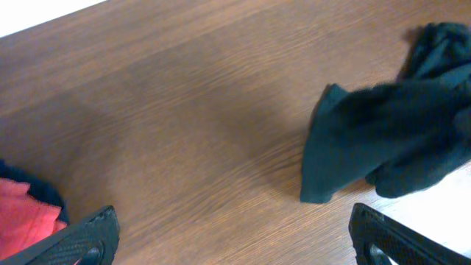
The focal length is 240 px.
Q: how far forward along the gripper's pointing direction is the dark garment seen at <41, 191> relative to the finger tips
I need it in m.
A: 0.180 m.
Q: left or right of the jaws: the dark garment seen at <41, 191>
A: Left.
Q: How should I move — left/right, up/down — so the gripper aims at the cloth seen at <30, 223>? I need it in m.
A: Left by 0.211 m; down by 0.118 m.
Q: What is the depth value of the cloth seen at <30, 223>? I need it in m.
A: 0.243 m.
